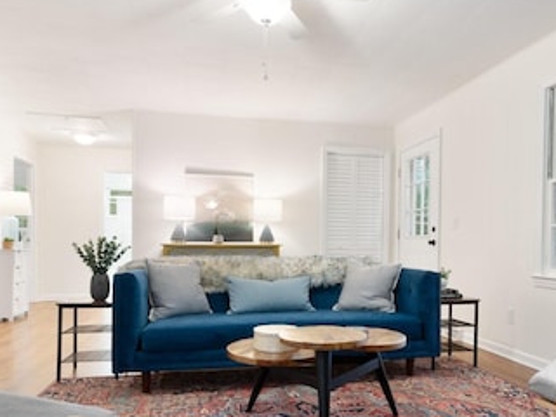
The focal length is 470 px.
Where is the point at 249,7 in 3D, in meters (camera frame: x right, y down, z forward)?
(-0.15, -1.11, 2.79)

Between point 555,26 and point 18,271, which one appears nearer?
point 555,26

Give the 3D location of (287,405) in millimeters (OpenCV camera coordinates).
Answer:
(59, 1113, 2573)

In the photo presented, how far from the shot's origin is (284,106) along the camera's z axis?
18.1 feet

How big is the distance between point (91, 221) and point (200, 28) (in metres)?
4.98

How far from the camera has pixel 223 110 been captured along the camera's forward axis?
18.7 ft

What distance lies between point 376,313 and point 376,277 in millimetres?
309

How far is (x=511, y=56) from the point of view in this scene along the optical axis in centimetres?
390

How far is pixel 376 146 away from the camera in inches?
245

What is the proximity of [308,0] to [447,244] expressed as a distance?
2.83 m

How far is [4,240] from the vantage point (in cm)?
608

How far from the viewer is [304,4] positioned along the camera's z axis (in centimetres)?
323

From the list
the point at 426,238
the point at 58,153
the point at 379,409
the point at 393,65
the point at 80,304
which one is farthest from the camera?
the point at 58,153

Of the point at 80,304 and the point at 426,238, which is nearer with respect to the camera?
the point at 80,304

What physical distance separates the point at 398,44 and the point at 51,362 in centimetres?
367

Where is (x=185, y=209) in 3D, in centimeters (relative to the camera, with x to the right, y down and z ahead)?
(-103, 3, 548)

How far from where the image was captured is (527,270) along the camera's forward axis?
3.54 meters

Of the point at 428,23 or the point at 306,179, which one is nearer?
the point at 428,23

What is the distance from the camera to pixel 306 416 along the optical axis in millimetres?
2403

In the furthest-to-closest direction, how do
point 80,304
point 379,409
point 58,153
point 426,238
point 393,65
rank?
1. point 58,153
2. point 426,238
3. point 393,65
4. point 80,304
5. point 379,409

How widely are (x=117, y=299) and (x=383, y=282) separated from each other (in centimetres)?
184

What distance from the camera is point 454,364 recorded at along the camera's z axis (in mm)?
3485

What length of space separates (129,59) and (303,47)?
1.51m
